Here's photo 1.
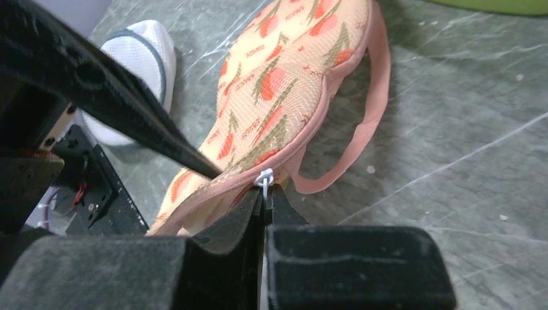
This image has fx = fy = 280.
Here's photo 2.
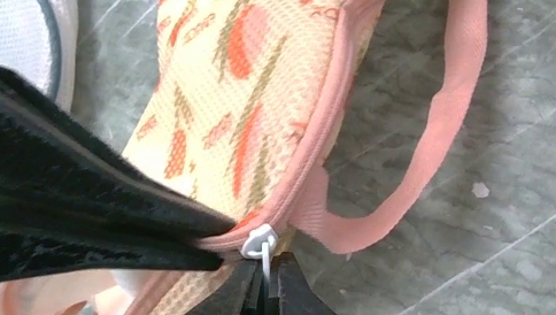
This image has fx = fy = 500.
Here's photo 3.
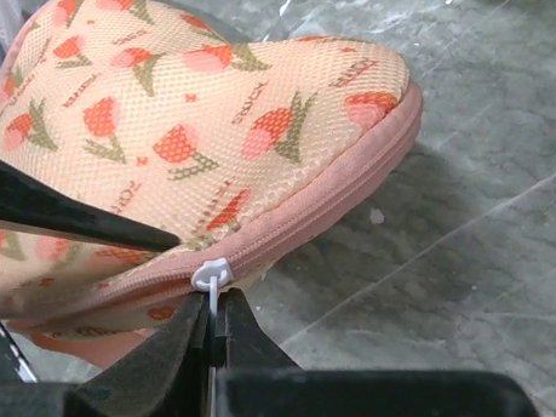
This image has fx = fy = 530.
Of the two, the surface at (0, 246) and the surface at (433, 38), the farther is the surface at (433, 38).
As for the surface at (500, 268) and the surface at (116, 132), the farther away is the surface at (500, 268).
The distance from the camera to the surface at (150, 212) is 16 cm.
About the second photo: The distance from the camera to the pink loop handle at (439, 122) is 23 cm.
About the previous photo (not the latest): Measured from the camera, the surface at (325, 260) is 25 cm away.
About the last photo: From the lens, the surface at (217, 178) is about 15 cm away.
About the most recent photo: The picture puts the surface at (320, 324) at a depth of 27 cm.
